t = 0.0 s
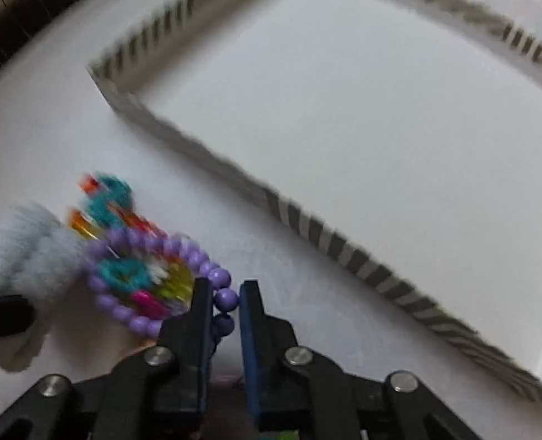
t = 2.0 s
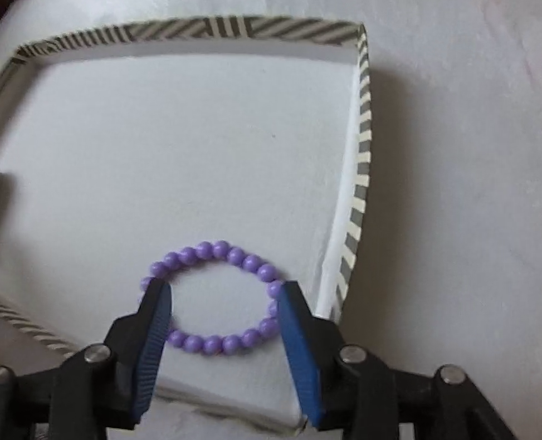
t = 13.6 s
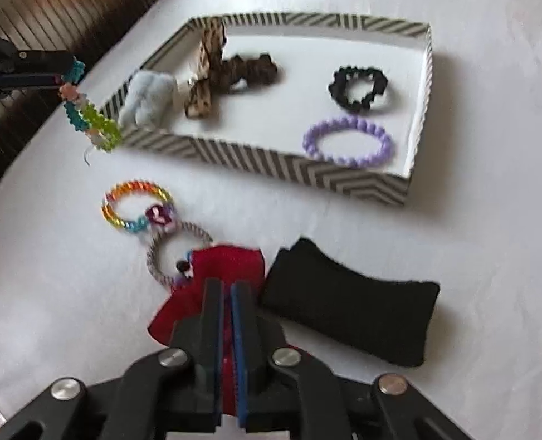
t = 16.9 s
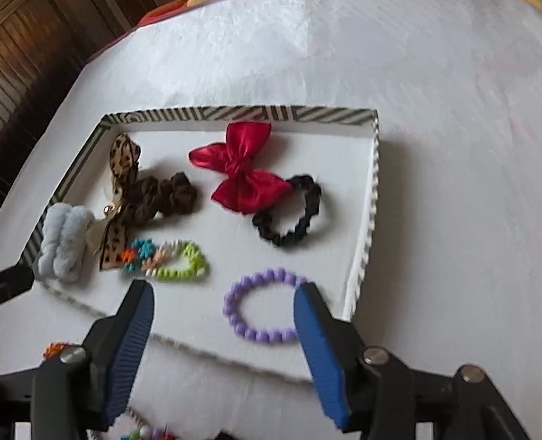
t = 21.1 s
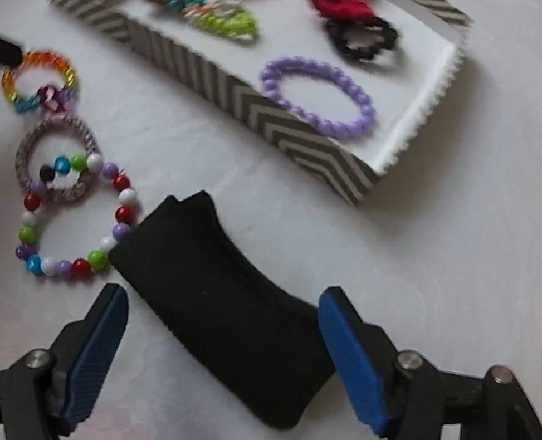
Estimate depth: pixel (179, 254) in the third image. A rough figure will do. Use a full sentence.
The depth of pixel (179, 254) in the third image is 26 cm.
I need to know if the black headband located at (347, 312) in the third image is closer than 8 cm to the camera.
nope
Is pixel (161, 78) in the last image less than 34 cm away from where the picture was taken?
yep
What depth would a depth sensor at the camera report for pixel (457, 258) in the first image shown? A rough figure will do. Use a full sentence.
The distance between the lens and pixel (457, 258) in the first image shown is 16 cm.
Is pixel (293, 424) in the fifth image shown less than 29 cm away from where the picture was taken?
yep
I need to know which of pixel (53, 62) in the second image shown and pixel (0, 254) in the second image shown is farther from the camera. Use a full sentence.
Between pixel (53, 62) in the second image shown and pixel (0, 254) in the second image shown, the one lying at greater depth is pixel (53, 62) in the second image shown.
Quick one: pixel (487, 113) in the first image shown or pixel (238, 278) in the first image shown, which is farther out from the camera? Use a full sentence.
Of pixel (238, 278) in the first image shown and pixel (487, 113) in the first image shown, the more distant from the viewpoint is pixel (487, 113) in the first image shown.
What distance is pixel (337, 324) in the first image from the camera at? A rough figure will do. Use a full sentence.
The scene depth at pixel (337, 324) in the first image is 16 cm.
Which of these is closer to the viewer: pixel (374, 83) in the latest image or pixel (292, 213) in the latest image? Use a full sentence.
Between pixel (292, 213) in the latest image and pixel (374, 83) in the latest image, the nearer to the camera turns out to be pixel (292, 213) in the latest image.
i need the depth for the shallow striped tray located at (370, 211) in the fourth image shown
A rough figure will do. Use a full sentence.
The shallow striped tray located at (370, 211) in the fourth image shown has a depth from the camera of 25 cm.
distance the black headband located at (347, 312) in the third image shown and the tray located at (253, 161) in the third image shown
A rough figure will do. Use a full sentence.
The real-world distance between the black headband located at (347, 312) in the third image shown and the tray located at (253, 161) in the third image shown is approximately 14 cm.
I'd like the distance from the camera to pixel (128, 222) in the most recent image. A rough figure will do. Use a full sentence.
Pixel (128, 222) in the most recent image lies at roughly 16 cm from the camera.
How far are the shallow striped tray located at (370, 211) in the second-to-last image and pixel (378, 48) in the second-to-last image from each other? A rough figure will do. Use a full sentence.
The Euclidean distance from the shallow striped tray located at (370, 211) in the second-to-last image to pixel (378, 48) in the second-to-last image measures 20 cm.
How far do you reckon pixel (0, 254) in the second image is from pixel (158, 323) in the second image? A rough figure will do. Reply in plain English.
Straight-line distance, pixel (0, 254) in the second image to pixel (158, 323) in the second image: 19 cm.
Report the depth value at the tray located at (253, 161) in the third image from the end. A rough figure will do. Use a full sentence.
The tray located at (253, 161) in the third image from the end lies at roughly 27 cm from the camera.
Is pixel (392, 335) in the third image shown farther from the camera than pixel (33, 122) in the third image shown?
nope
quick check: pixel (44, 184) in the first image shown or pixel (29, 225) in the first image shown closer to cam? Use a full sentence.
From the camera's viewpoint, the closer of pixel (44, 184) in the first image shown and pixel (29, 225) in the first image shown is pixel (29, 225) in the first image shown.
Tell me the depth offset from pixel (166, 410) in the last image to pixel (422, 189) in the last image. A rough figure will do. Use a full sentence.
Behind pixel (166, 410) in the last image, at a greater camera distance, sits pixel (422, 189) in the last image, by 6 cm.
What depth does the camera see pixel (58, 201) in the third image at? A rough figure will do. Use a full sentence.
Relative to the camera, pixel (58, 201) in the third image sits at a depth of 32 cm.
